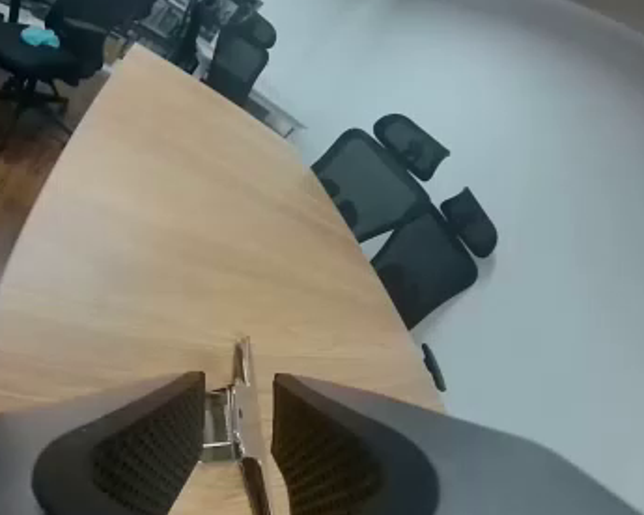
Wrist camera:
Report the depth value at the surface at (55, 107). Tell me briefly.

The estimated depth of the surface at (55, 107) from the camera is 85 cm.

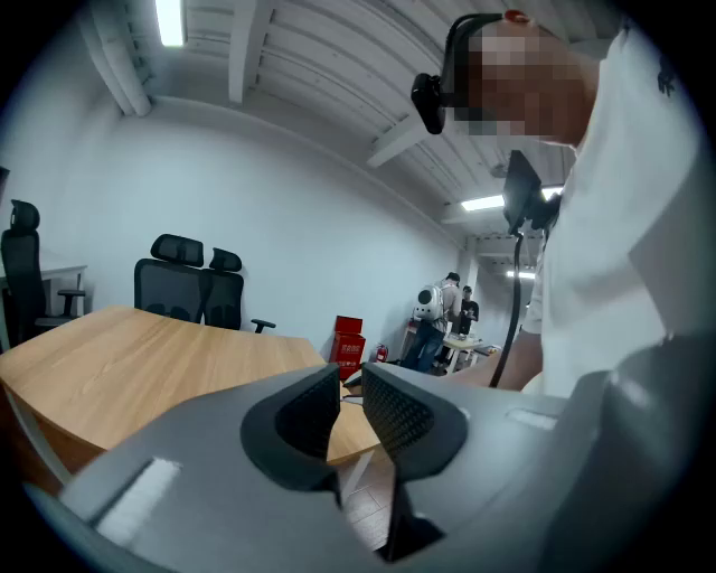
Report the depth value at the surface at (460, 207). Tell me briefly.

The estimated depth of the surface at (460, 207) from the camera is 195 cm.

